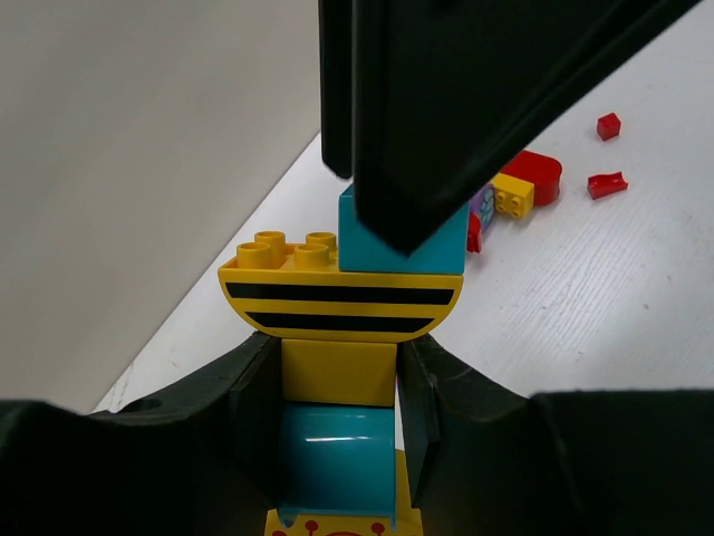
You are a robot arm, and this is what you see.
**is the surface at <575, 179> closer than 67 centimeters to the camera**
Yes

